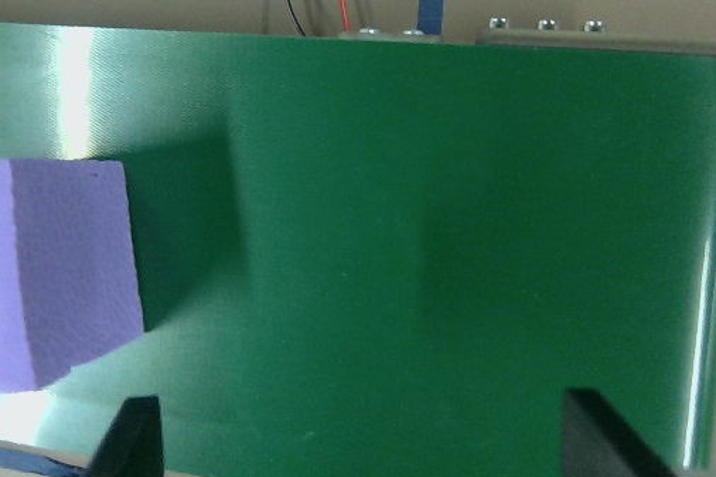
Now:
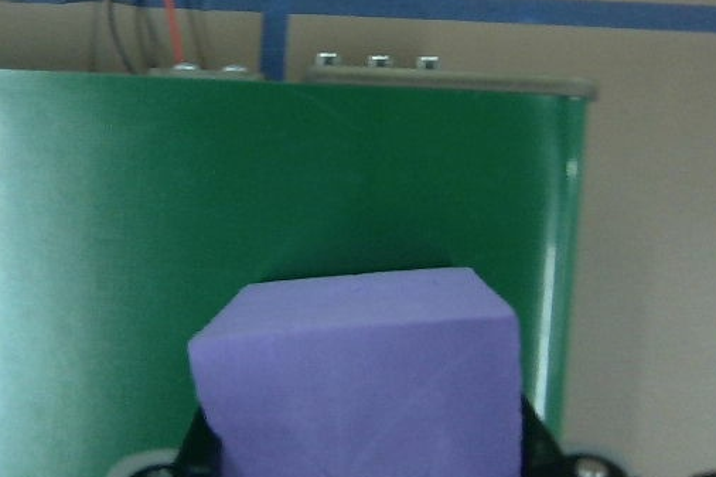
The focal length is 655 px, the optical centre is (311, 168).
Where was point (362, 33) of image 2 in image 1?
[515, 3]
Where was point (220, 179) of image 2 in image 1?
[399, 129]
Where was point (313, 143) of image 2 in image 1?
[485, 99]
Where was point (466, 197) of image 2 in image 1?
[627, 151]
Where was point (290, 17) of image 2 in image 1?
out of view
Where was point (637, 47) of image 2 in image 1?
out of view
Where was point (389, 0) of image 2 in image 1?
out of view
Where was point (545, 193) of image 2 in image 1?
[705, 149]
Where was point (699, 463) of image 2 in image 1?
out of view
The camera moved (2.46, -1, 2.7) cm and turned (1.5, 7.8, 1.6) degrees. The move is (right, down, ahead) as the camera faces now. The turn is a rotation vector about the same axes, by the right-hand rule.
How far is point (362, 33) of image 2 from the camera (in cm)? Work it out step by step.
Match in image 1: (515, 3)
Lens distortion: small
With the camera's turn undone = (515, 3) rotated by (-1.5, -7.8, -1.6) degrees = (415, 22)
Shift in x = 415 - 362 = 53 px
Pixels from centre = 415 - 311 = 104 px
Depth = (focal length * move right - pixels from centre * move ahead) / shift = (655 * 2.46 - 104 * 2.7) / 53 = (1611.3 - 280.8) / 53 = 1330.5 / 53 = 25.1 cm
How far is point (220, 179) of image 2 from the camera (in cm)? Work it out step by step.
Match in image 1: (399, 129)
Lens distortion: small
With the camera's turn undone = (399, 129) rotated by (-1.5, -7.8, -1.6) degrees = (308, 145)
Shift in x = 308 - 220 = 88 px
Pixels from centre = 308 - 311 = -3 px
Depth = (focal length * move right - pixels from centre * move ahead) / shift = (655 * 2.46 - (-3) * 2.7) / 88 = (1611.3 - (-8.1)) / 88 = 1619.4 / 88 = 18.4 cm
